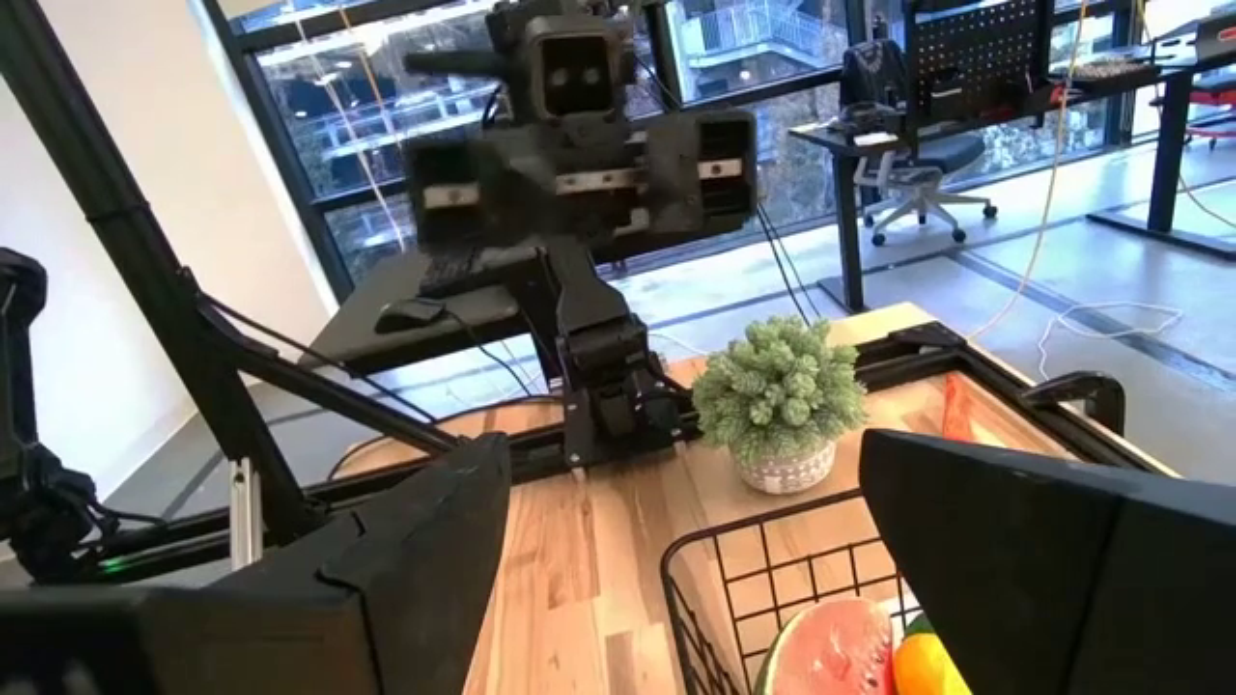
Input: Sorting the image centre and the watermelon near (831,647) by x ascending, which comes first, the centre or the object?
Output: the centre
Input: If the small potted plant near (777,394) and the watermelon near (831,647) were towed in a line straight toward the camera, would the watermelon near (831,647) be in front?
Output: yes
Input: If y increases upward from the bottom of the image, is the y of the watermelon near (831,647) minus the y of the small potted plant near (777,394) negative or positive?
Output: negative
